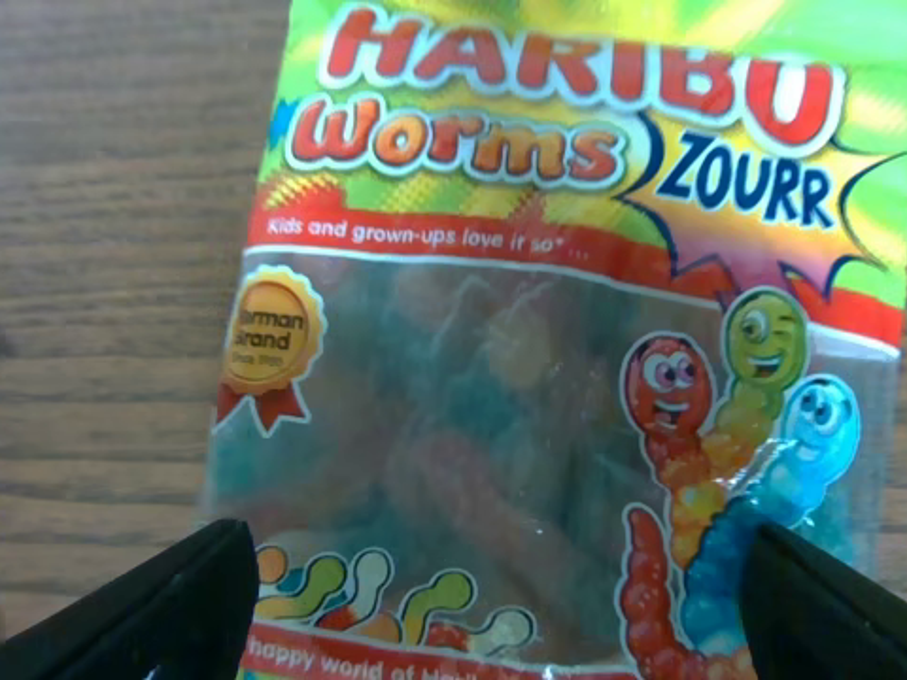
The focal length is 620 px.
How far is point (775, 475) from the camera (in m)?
0.108
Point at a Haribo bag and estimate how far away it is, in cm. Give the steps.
Location: (562, 340)
Edge pixels: (225, 340), (898, 340)
Apparent span = 898 - 225 = 673 px
Real span ~ 12.9 cm
Depth = focal length * real span / apparent span = 620 * 12.9 / 673 = 11.9 cm
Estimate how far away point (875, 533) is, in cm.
12.1
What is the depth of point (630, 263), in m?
0.113
